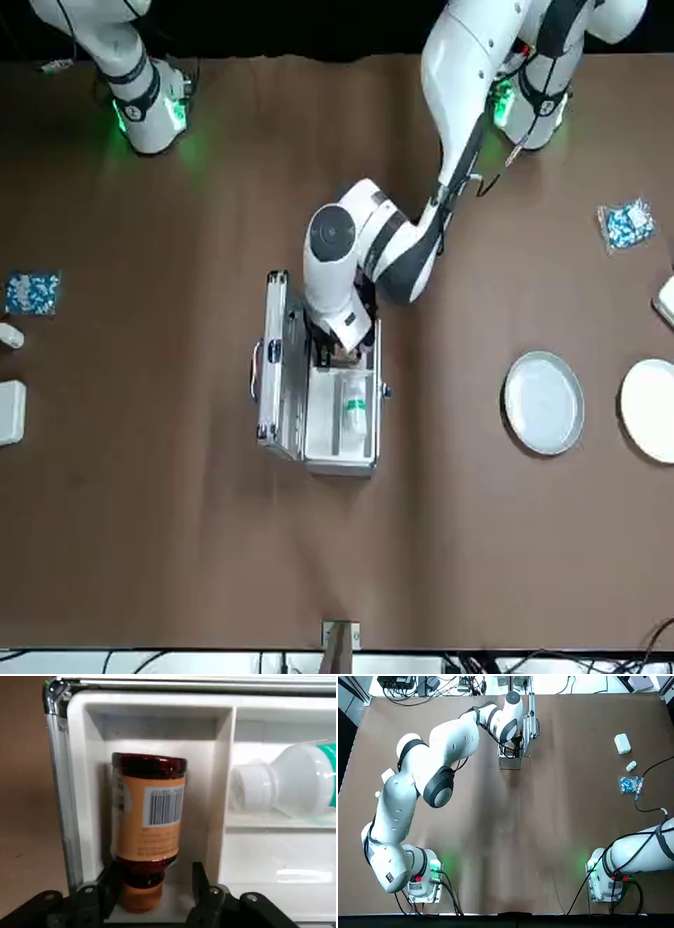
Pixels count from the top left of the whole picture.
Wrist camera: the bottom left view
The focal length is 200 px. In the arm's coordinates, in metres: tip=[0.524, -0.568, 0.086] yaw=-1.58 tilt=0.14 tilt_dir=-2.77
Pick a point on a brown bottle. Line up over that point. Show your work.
Brown bottle: at (147, 844)
Where the gripper would land: (158, 871)
Gap right in the image ≈ -0.004 m
Gap up in the image ≈ 0.038 m
Image right, in the arm's axes = (cos(yaw), sin(yaw)) = (cos(-1.58), sin(-1.58)) = (-0.009, -1.000)
Image up, in the arm's axes = (-sin(yaw), cos(yaw)) = (1.000, -0.009)
Move = gap right × image right + gap up × image up = -0.004 × (-0.009, -1.000) + 0.038 × (1.000, -0.009) = (0.038, 0.004) m
Target = tip + move = (0.524, -0.568) + (0.038, 0.004) = (0.562, -0.564) m
Distance to move = √(0.038² + 0.004²) = 0.038 m
Lined up to begin with (within 0.02 m)? 0.038 ≥ 0.02, so no
